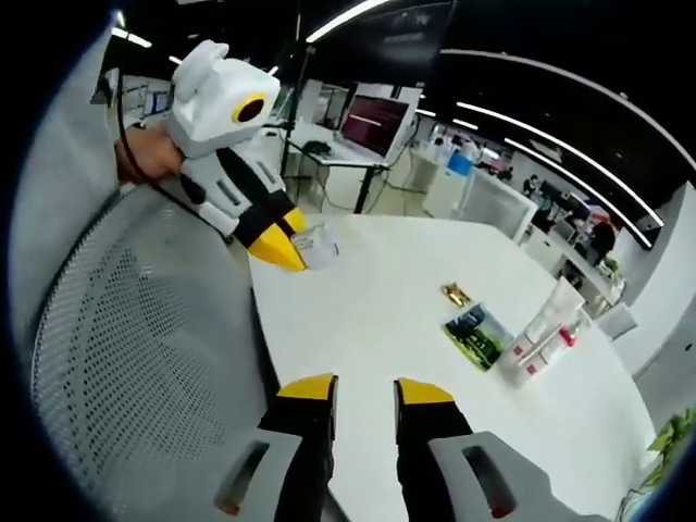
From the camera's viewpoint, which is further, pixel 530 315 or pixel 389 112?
pixel 389 112

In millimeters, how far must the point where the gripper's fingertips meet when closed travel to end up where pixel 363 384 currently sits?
163

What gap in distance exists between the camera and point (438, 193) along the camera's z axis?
2.836 m

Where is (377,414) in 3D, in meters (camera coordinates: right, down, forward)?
(0.018, 0.169, 0.236)

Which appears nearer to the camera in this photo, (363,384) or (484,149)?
(363,384)

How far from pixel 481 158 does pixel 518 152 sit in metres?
1.014

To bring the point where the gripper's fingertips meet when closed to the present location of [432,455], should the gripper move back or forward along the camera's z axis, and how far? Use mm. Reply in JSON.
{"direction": "back", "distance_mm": 79}

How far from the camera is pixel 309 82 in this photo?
3932 millimetres

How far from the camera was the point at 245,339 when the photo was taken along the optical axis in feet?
0.840

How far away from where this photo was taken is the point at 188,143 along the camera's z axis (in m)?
0.098

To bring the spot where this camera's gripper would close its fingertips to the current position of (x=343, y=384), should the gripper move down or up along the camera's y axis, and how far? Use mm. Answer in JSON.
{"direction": "down", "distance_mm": 83}

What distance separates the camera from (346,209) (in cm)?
216.1

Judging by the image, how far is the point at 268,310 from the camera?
31.6 centimetres

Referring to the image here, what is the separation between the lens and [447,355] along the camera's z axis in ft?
1.096

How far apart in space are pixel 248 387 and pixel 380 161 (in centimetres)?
73.9

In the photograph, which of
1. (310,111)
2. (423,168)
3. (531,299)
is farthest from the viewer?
(310,111)

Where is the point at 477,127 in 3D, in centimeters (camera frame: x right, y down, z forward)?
(279.8, -351.2, 425.9)

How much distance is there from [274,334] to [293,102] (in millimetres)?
1427

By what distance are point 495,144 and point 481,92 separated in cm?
154.4

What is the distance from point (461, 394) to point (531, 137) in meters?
6.069

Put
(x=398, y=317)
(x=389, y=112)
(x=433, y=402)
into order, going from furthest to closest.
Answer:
(x=389, y=112)
(x=398, y=317)
(x=433, y=402)

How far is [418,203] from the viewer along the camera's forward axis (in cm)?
333.8

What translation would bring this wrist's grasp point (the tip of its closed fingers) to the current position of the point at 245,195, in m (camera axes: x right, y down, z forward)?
(-0.100, -0.114, 0.024)

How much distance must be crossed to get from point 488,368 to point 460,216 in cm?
118.9

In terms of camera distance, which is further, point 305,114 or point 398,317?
point 305,114

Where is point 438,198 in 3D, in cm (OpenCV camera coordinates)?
(102.2, -99.2, 285.9)

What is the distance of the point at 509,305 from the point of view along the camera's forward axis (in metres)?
0.502
